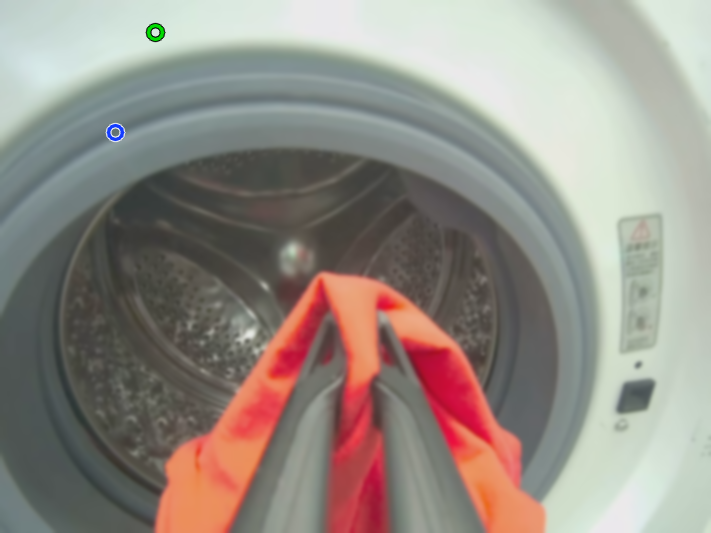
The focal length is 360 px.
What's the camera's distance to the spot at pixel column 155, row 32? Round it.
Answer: 4 in
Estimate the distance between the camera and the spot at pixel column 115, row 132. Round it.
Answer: 4 in
